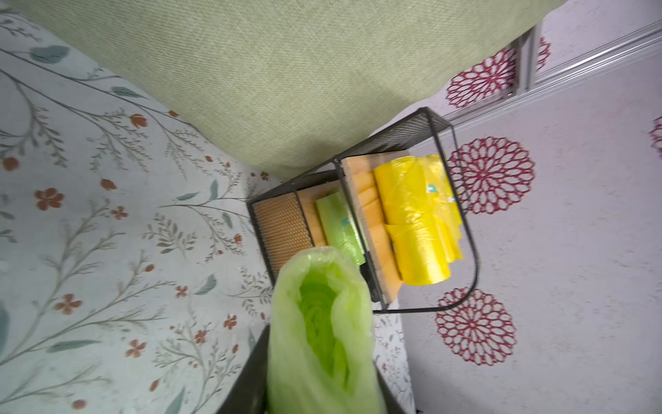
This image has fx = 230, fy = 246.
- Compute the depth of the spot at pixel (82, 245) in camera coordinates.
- 18.9 centimeters
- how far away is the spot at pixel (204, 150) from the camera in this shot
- 29.4 centimeters
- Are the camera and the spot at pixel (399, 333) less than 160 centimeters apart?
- Yep
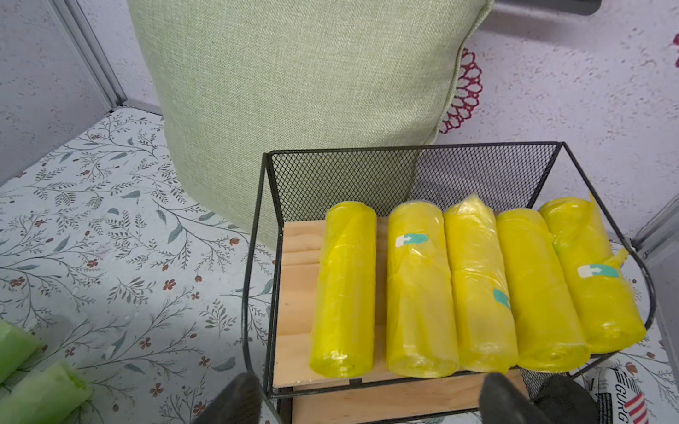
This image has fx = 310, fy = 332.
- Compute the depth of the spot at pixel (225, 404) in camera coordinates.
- 8.1 centimeters
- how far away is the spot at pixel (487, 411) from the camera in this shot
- 8.4 centimeters
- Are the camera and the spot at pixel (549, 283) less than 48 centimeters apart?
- Yep
